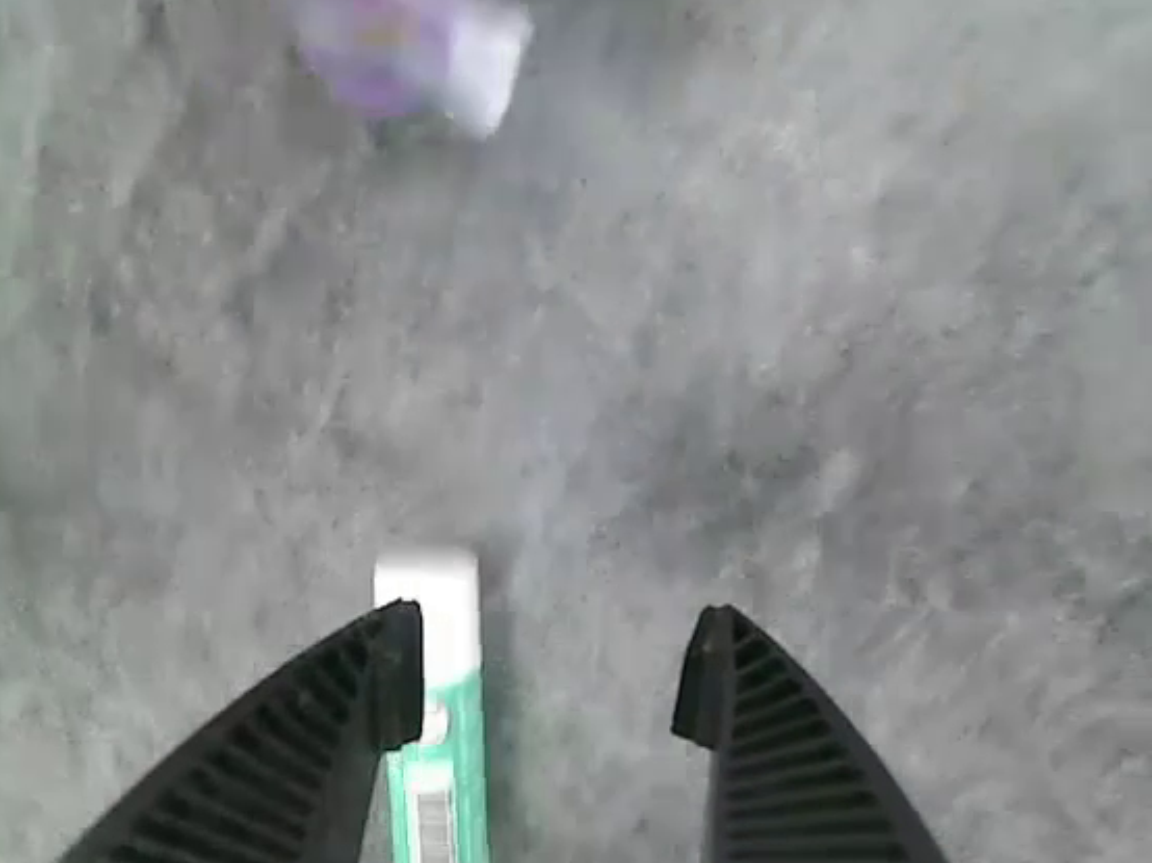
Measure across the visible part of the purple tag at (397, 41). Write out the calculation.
Physical size ≈ 4.2 cm
Opposite edges: (294, 20), (518, 67)
Size in pixels = √((518 - 294)² + (67 - 20)²) = 229 px
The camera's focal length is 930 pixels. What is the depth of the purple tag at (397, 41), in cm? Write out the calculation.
Depth = focal length × physical size / size in pixels = 930 × 4.2 / 229 = 17.1 cm
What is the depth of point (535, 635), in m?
0.191
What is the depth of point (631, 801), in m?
0.197
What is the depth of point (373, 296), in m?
0.180
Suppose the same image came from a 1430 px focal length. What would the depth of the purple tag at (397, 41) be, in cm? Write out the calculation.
Depth = focal length × physical size / size in pixels = 1430 × 4.2 / 229 = 26.2 cm
